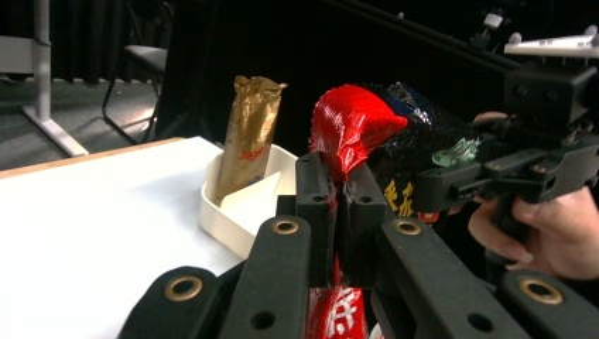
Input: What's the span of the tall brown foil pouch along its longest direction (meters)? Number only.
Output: 0.135
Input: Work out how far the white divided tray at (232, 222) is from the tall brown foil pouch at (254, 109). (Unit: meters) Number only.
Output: 0.136
